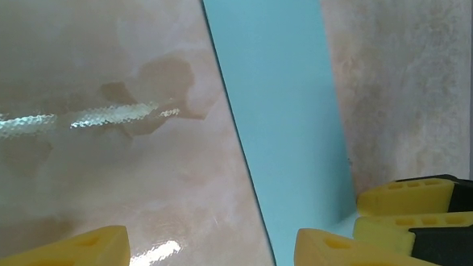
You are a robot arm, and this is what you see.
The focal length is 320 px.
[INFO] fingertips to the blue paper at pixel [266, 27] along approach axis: 0.10 m
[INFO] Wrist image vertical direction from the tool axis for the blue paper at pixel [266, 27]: up
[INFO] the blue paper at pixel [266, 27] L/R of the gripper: right
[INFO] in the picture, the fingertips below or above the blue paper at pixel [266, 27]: below
